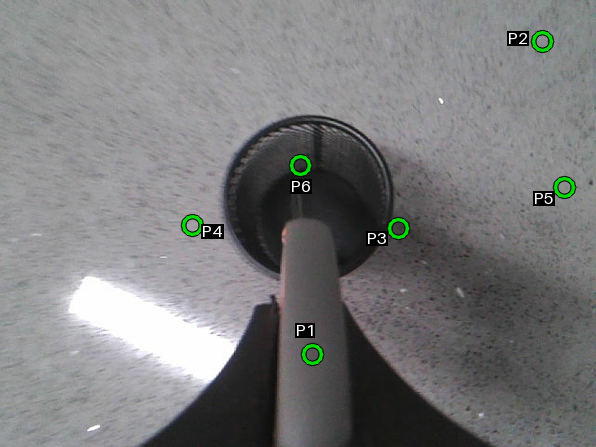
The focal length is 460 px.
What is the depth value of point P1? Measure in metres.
Around 0.075 meters

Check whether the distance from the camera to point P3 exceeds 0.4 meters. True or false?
False

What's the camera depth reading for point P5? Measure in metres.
Around 0.323 meters

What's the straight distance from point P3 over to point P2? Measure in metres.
Around 0.181 meters

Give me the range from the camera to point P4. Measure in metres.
Around 0.336 meters

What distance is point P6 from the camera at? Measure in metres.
Around 0.312 meters

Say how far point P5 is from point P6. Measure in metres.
Around 0.186 meters

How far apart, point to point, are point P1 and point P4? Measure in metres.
Around 0.273 meters

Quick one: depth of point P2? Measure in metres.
Around 0.343 meters

